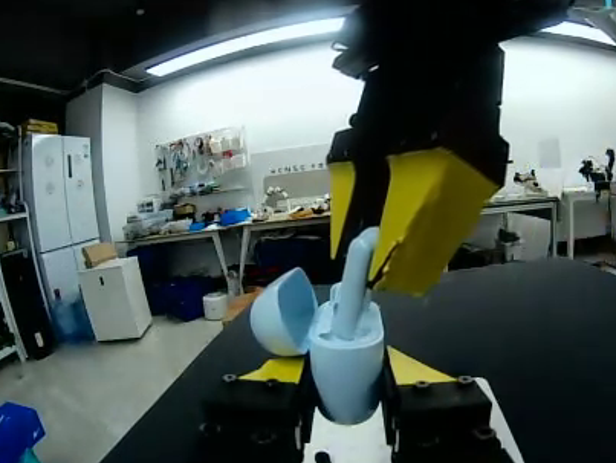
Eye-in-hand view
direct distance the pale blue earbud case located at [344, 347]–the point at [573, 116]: 3.8 m
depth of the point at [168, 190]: 3.4 m
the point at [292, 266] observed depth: 2.6 m
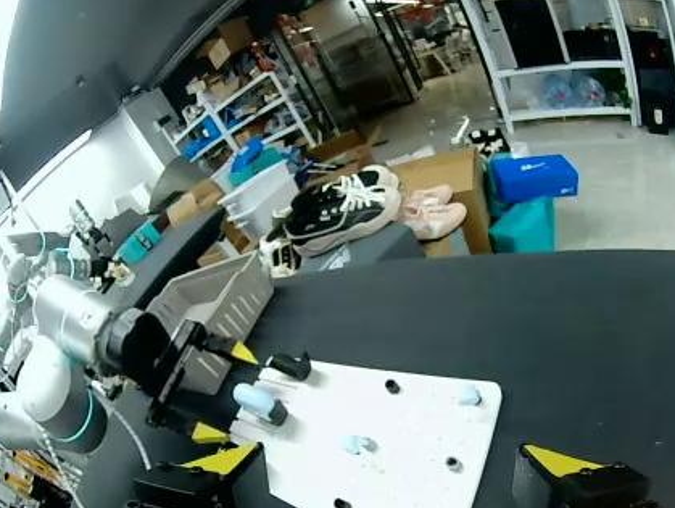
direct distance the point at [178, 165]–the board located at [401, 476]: 4.6 m
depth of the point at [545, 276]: 0.3 m
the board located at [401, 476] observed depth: 0.2 m
